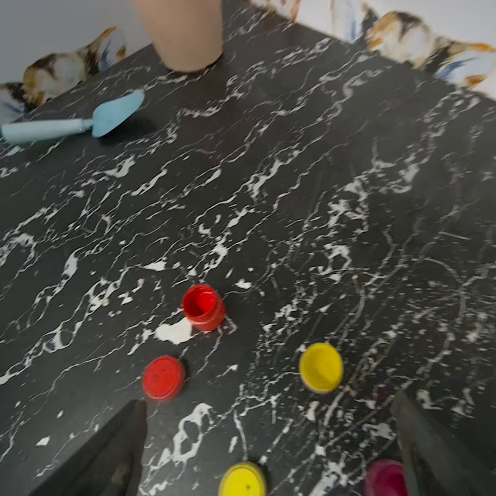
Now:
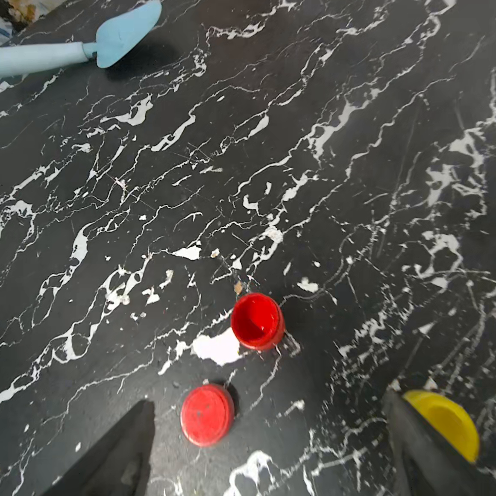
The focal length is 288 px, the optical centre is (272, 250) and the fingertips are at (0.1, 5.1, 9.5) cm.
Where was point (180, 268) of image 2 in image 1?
[149, 277]
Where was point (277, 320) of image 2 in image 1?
[215, 302]
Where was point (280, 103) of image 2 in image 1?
[229, 160]
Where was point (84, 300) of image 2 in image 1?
[72, 305]
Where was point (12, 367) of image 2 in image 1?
[8, 359]
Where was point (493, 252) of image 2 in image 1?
[371, 255]
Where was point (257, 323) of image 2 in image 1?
[201, 306]
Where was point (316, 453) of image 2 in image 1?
[244, 400]
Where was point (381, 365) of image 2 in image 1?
[293, 335]
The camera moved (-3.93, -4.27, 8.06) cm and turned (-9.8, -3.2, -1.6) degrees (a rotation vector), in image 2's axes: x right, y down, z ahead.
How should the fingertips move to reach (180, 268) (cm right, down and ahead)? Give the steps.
Match in image 1: (149, 277)
Lens distortion: small
Without the rotation = (149, 277) rotated by (9.8, 3.2, 1.6) degrees = (168, 224)
Shift in y = 224 - 268 = -44 px
Pixels from centre = 224 - 250 = -26 px
Depth = (focal length * move down - pixels from centre * move ahead) / shift = (288 * (-4.27) - (-26) * 8.06) / (-44) = (-1229.76 - (-209.56)) / (-44) = -1020.2 / (-44) = 23.2 cm
Right of the camera = (x - centre x) * depth / focal length = (180 - 272) * 23.2 / 288 = -7.4 cm
Down from the camera = (y - centre y) * depth / focal length = (268 - 250) * 23.2 / 288 = 1.4 cm
From the fingertips = (right, down, depth) - fingertips = (-7.4, 1.4, 23.2) - (0.1, 5.1, 9.5) = (-7.5, -3.7, 13.7) cm
If I closed now, would that point be between the fingertips? no
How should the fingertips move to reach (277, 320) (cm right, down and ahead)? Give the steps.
Match in image 1: (215, 302)
Lens distortion: small
Without the rotation = (215, 302) rotated by (9.8, 3.2, 1.6) degrees = (232, 251)
Shift in y = 251 - 320 = -69 px
Pixels from centre = 251 - 250 = 1 px
Depth = (focal length * move down - pixels from centre * move ahead) / shift = (288 * (-4.27) - 1 * 8.06) / (-69) = (-1229.76 - 8.06) / (-69) = -1237.82 / (-69) = 17.9 cm
Right of the camera ~ 0.3 cm
Down from the camera ~ 4.1 cm
From the fingertips = (right, down, depth) - fingertips = (0.3, 4.1, 17.9) - (0.1, 5.1, 9.5) = (0.2, -1.0, 8.4) cm
If I closed now, would that point be between the fingertips? no
